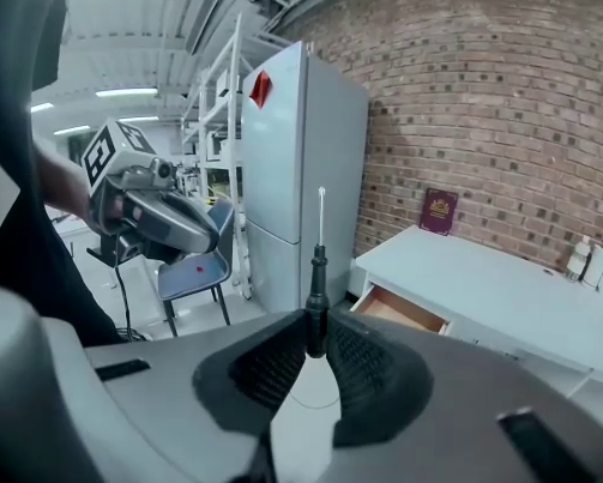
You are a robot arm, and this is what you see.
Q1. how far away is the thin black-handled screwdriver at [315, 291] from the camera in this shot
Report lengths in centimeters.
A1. The camera is 11.6 cm from the thin black-handled screwdriver at [315, 291].

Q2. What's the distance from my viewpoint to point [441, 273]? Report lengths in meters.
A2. The camera is 0.487 m from point [441, 273].

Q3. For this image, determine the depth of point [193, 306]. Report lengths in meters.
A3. Somewhere near 1.256 m.

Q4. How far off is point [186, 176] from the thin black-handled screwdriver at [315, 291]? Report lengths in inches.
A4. Looks like 115.2 in.

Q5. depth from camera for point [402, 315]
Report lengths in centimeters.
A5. Roughly 60.4 cm.

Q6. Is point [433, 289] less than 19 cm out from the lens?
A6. no

